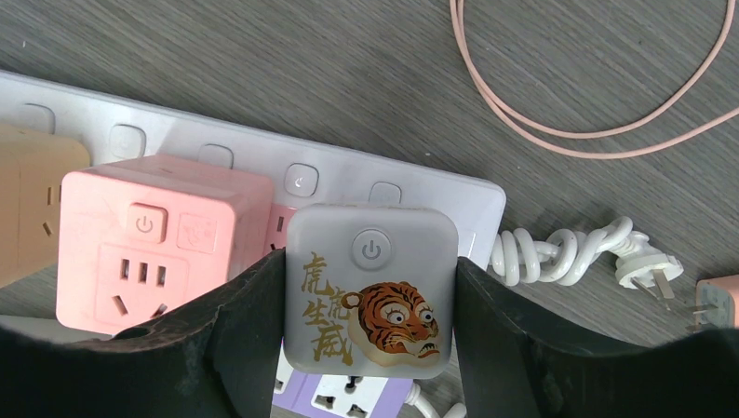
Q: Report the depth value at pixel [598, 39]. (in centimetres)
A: Roughly 21.7 centimetres.
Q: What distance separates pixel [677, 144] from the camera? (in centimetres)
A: Close to 22.8 centimetres.
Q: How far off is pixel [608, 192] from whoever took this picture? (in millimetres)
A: That's 232 millimetres.
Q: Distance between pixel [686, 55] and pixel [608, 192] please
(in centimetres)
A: Somewhere around 8.5 centimetres.
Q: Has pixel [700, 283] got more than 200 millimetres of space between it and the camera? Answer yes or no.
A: yes
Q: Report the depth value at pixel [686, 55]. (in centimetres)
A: Its depth is about 22.0 centimetres.
